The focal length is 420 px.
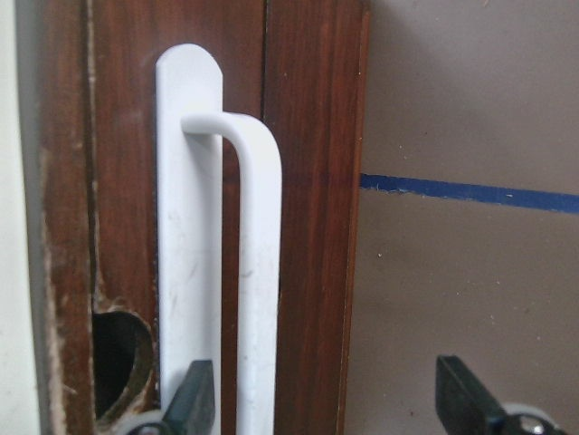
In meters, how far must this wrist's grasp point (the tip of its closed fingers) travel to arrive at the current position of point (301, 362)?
0.09

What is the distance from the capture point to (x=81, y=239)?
0.381 ft

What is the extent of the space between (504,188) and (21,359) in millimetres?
236

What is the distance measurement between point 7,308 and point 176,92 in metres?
0.08

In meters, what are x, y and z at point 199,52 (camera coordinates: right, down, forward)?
(-0.030, -0.055, 0.138)

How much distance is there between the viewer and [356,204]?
0.28 meters

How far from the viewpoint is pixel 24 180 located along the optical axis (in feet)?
0.35

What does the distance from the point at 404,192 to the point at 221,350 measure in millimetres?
157

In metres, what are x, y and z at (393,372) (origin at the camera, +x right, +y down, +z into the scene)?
(0.069, 0.103, 0.285)

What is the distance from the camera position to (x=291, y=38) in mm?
192

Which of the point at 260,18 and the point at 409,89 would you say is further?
the point at 409,89

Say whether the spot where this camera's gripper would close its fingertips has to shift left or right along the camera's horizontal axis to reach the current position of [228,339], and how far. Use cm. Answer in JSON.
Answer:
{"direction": "left", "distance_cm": 3.8}

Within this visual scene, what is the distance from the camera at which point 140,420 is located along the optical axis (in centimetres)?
13.9

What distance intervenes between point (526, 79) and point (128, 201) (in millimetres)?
213

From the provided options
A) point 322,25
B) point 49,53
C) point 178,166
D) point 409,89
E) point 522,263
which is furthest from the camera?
point 409,89

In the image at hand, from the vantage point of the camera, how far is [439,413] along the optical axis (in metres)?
0.15

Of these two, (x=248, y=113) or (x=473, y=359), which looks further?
(x=473, y=359)

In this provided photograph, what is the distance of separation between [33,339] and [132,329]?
30 millimetres

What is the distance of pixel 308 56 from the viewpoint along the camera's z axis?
0.21 metres

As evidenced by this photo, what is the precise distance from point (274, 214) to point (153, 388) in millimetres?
74

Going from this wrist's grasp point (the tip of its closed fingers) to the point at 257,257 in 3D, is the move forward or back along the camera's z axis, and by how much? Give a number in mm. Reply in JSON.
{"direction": "back", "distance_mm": 32}

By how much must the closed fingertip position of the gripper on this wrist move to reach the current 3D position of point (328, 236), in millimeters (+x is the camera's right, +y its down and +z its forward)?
(11, -47, 91)

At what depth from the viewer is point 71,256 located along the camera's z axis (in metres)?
0.11

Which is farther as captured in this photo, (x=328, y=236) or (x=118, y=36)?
(x=328, y=236)

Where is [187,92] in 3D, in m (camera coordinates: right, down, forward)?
(-0.033, -0.041, 0.136)

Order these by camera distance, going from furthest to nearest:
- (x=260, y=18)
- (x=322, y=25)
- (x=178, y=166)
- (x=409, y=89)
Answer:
(x=409, y=89) > (x=322, y=25) > (x=260, y=18) > (x=178, y=166)

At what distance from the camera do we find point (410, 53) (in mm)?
257
